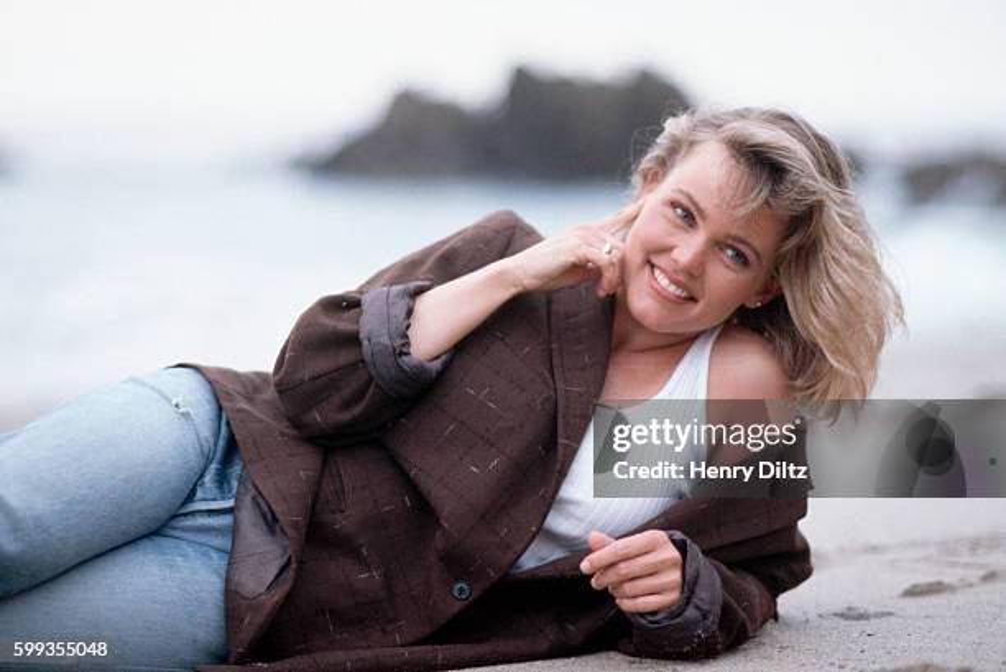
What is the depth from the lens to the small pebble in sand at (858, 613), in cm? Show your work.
Opposite edges: (831, 612), (891, 616)
Actual size across the view: about 5.7 cm
Size in the image = sqrt((891 - 831)^2 + (616 - 612)^2) = 60 px
Focal length: about 2210 px
Distance from the camera = focal length * actual size / size in the image = 2210 * 5.7 / 60 = 209.9 cm
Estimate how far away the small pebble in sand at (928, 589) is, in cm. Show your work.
Opposite edges: (900, 593), (957, 586)
Actual size across the view: about 5.7 cm
Size in the image = sqrt((957 - 900)^2 + (593 - 586)^2) = 57 px
Distance from the camera = focal length * actual size / size in the image = 2210 * 5.7 / 57 = 221.0 cm
